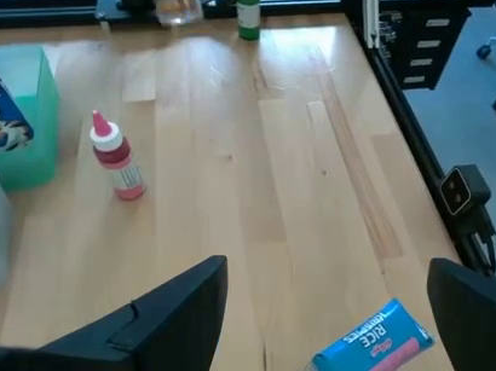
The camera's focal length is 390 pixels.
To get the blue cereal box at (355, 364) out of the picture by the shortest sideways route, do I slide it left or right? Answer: Right
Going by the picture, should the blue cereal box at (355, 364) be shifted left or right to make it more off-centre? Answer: Right
